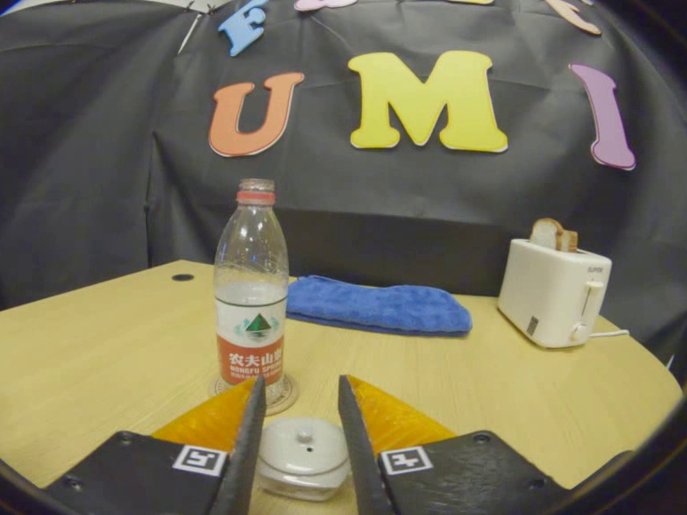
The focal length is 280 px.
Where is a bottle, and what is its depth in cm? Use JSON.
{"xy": [252, 272], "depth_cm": 20.4}
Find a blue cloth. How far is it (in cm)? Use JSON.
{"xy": [411, 310], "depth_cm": 44.9}
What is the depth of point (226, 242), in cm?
20.9
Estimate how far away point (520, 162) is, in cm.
44.4
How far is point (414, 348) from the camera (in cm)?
36.9
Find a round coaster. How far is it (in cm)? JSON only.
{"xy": [280, 399], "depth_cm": 24.9}
